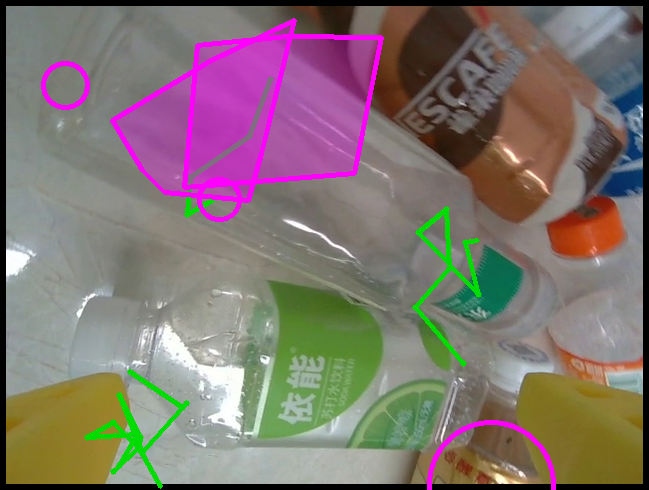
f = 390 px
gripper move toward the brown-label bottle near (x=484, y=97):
right 6 cm; up 6 cm; forward 7 cm
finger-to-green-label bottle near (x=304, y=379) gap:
5 cm
